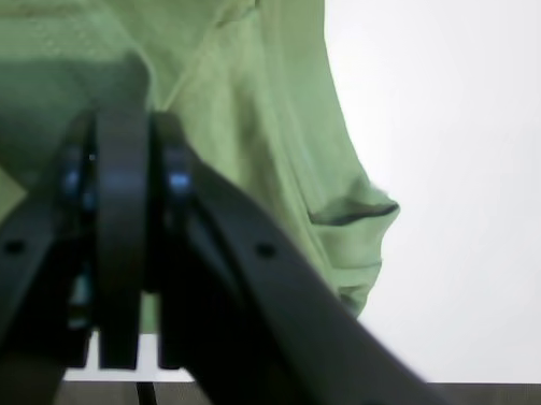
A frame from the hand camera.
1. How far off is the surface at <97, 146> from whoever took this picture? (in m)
0.093
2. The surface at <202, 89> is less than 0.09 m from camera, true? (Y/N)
N
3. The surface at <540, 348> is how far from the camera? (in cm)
27.2
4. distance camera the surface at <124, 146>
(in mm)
93
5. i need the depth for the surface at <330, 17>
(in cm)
18.6
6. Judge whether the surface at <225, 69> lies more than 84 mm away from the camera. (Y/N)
Y
